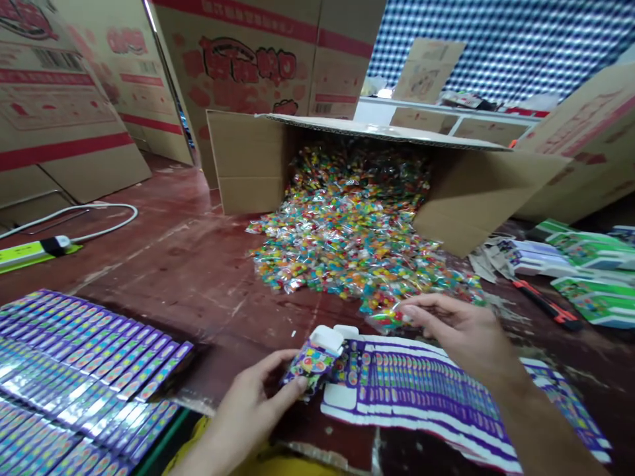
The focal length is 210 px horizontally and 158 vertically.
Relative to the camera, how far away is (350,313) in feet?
1.377

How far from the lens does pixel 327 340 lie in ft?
0.969

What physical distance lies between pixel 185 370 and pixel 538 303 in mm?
744

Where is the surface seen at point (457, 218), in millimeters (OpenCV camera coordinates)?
(339, -62, 516)

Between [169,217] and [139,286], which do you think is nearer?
[139,286]

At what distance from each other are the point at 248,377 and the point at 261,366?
0.020 metres

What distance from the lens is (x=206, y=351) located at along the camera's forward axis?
0.330 m

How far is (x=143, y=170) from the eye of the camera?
0.754 m

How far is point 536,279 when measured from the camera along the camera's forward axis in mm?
599

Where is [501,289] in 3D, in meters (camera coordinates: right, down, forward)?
(0.462, 0.172, 0.540)

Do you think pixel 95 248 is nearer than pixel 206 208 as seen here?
Yes

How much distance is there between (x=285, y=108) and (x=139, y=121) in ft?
2.264

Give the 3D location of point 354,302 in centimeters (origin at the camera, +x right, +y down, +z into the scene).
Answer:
(7.7, 18.0, 44.2)

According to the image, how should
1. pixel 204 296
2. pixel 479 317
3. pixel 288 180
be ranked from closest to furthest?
pixel 479 317
pixel 204 296
pixel 288 180

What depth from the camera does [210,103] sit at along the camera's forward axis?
562 millimetres

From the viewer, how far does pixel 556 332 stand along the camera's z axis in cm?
45.3

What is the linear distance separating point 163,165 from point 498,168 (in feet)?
4.009

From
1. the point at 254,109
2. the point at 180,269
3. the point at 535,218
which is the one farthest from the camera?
the point at 535,218

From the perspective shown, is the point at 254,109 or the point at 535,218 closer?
the point at 254,109

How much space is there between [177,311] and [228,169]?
40.9 centimetres

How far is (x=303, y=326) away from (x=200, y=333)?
0.178 metres

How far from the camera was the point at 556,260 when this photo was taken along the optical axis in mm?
575

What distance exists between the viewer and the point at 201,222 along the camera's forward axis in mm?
610
